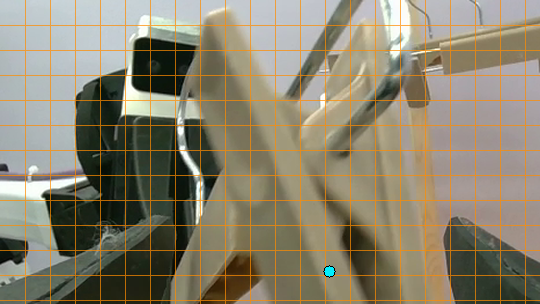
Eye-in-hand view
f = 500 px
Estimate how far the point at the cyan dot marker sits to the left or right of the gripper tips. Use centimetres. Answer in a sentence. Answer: Measured sideways from the fingers, the position of the point at the cyan dot marker is 0.6 cm right.
